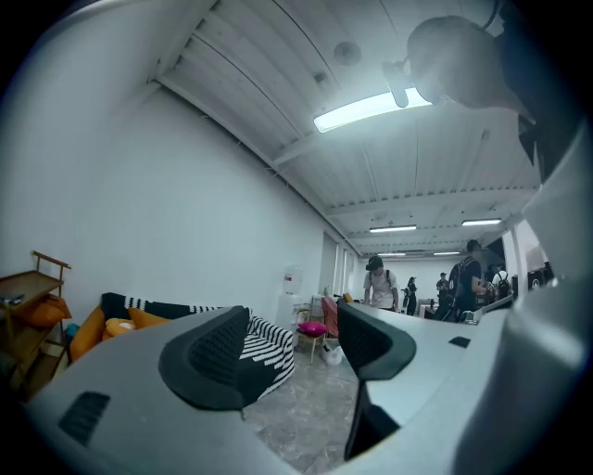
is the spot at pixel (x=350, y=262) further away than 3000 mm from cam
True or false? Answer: True.
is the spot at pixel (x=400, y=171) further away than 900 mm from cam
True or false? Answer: True.
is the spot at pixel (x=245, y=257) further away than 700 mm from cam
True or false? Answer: True.
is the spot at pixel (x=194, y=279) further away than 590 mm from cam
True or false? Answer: True.
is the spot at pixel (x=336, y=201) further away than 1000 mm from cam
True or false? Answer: True.
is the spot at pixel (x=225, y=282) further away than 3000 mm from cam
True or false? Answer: False.
